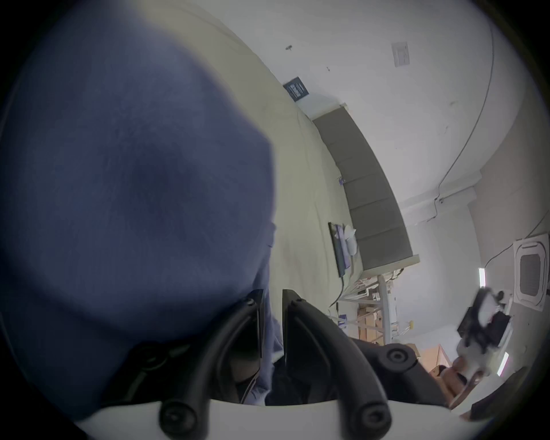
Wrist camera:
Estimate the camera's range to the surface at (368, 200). 76.9 cm.
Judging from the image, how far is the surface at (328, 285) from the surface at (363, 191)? 65.7 cm.
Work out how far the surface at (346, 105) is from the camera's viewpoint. 100.7 cm.
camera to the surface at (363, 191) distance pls 79.6 cm.
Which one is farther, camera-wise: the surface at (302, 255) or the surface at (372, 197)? The surface at (372, 197).
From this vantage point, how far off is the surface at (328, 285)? 34.0 cm.
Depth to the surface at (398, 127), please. 118.5 cm.
